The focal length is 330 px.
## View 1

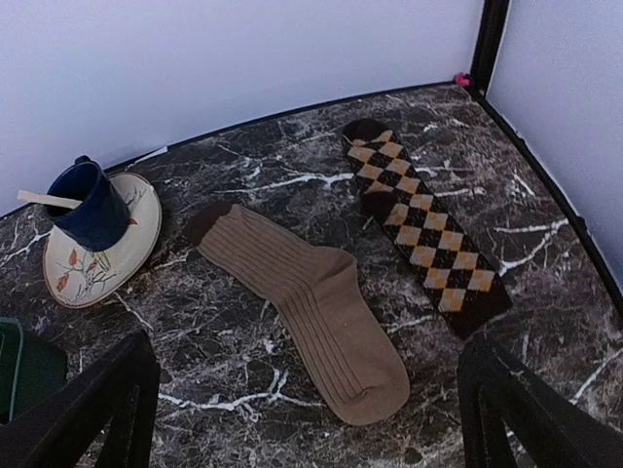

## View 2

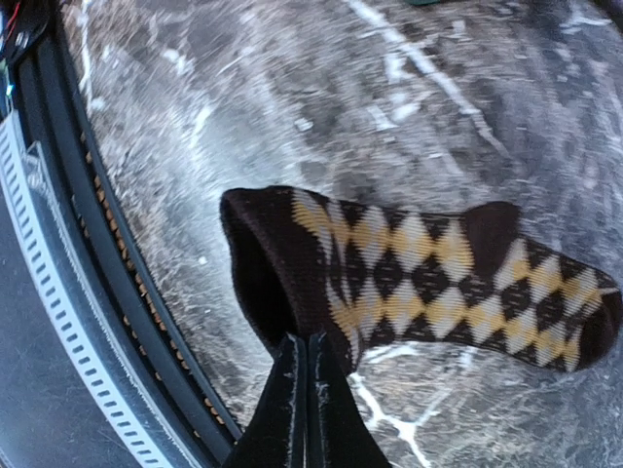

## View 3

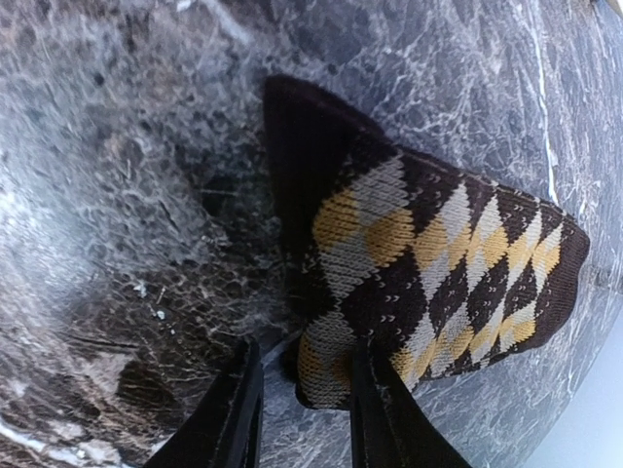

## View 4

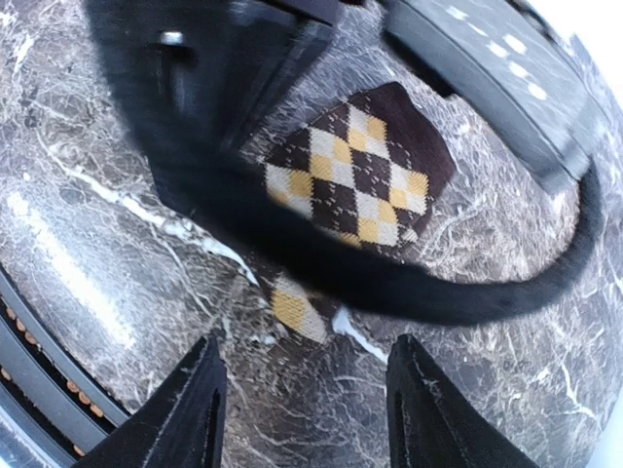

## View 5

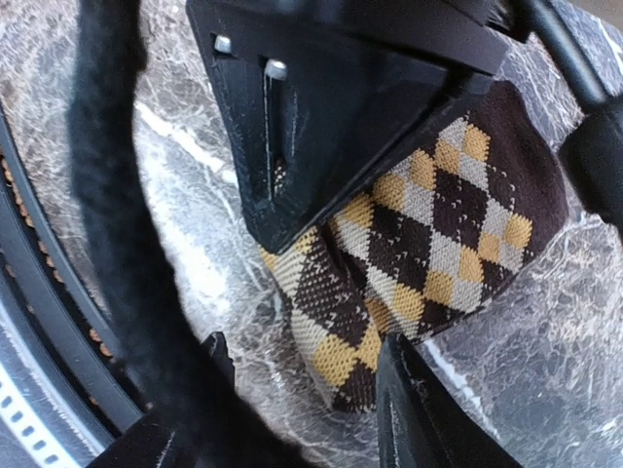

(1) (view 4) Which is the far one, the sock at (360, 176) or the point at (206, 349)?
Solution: sock at (360, 176)
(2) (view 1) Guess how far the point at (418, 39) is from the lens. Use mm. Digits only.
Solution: 445
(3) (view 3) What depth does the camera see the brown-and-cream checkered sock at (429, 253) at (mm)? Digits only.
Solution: 86
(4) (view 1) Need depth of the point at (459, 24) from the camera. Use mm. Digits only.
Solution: 431
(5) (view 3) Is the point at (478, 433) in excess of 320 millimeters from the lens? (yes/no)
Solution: no
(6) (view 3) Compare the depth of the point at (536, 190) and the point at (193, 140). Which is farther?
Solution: point at (536, 190)
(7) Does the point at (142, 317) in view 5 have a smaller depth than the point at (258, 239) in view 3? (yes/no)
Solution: no
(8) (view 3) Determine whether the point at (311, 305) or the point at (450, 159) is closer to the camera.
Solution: point at (311, 305)
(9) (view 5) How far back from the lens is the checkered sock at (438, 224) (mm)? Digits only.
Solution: 111
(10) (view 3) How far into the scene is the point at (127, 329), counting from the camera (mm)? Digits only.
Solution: 76
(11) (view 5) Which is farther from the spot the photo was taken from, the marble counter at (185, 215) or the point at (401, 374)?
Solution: marble counter at (185, 215)
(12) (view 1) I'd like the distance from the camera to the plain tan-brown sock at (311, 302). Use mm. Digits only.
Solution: 321
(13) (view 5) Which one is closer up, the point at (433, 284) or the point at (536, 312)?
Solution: point at (433, 284)
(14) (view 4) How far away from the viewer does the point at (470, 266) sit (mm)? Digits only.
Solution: 203
